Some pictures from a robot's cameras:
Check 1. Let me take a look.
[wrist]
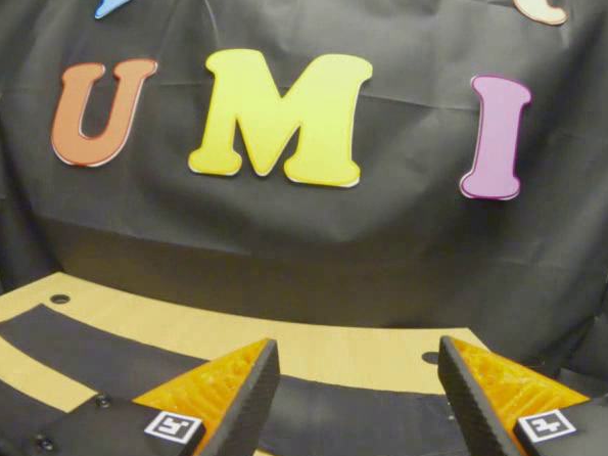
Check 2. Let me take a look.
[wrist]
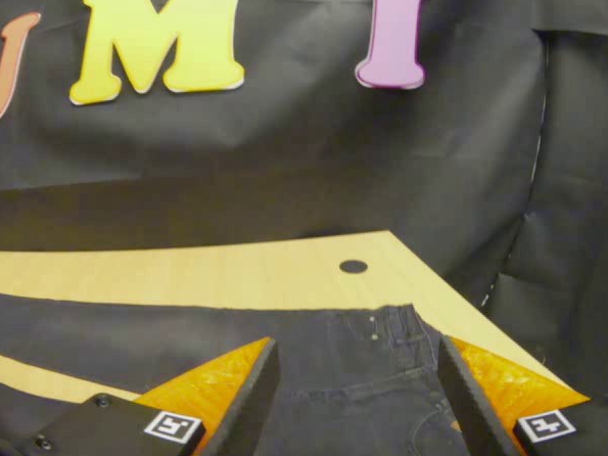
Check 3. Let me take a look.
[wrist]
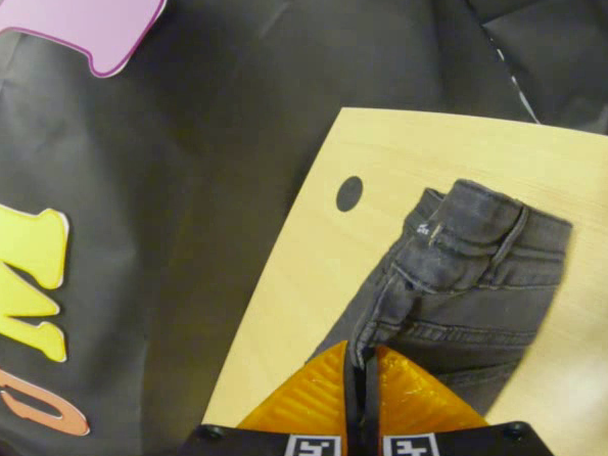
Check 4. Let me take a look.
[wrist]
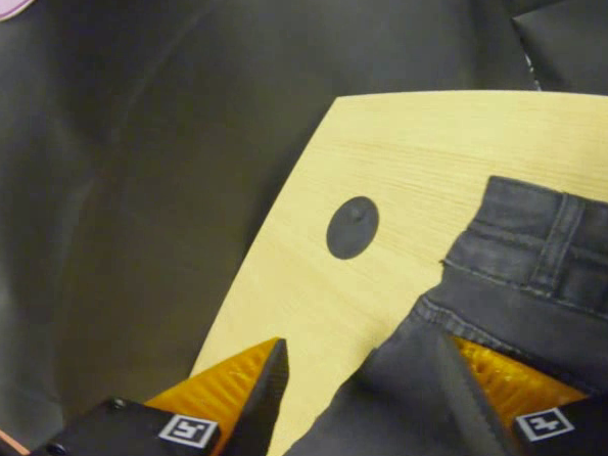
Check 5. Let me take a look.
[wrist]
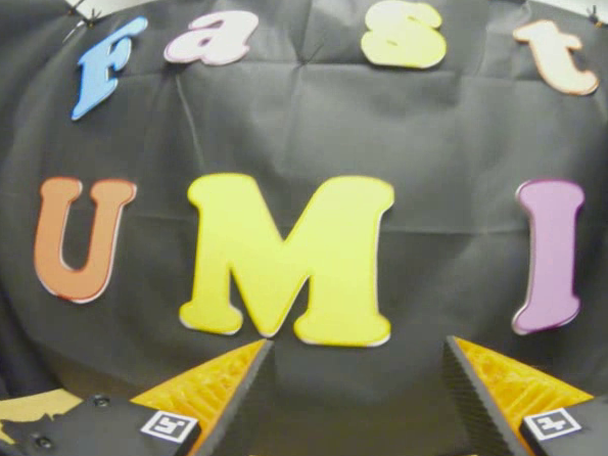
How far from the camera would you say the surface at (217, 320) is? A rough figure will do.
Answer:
25 inches
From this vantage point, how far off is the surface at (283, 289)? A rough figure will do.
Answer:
24 inches
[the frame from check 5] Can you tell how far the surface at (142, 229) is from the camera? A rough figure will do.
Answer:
28 inches
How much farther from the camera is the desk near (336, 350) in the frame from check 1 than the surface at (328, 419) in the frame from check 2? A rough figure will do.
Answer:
14 inches
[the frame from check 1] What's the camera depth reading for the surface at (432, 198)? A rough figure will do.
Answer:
26 inches
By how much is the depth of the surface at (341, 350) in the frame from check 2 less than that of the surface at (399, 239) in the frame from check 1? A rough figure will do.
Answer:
11 inches
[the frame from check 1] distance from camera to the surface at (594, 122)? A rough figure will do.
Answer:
23 inches
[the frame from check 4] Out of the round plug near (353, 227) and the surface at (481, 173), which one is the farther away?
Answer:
the round plug near (353, 227)
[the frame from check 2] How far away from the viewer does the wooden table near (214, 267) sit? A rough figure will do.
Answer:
25 inches
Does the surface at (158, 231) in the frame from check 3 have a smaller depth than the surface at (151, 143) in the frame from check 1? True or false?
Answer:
true
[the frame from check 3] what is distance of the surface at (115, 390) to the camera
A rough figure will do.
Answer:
22 inches
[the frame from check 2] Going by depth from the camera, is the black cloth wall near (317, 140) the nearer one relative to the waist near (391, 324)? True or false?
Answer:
false
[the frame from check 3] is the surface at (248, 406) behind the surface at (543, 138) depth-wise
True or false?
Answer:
true
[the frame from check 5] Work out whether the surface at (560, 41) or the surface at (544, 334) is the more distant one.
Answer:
the surface at (560, 41)
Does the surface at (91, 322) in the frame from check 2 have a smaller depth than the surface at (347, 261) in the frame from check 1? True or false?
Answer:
true
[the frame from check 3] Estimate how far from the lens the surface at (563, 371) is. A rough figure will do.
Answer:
6 inches
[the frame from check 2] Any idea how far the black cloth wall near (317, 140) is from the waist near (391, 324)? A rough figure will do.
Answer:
16 inches
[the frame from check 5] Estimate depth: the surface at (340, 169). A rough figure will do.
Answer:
26 inches
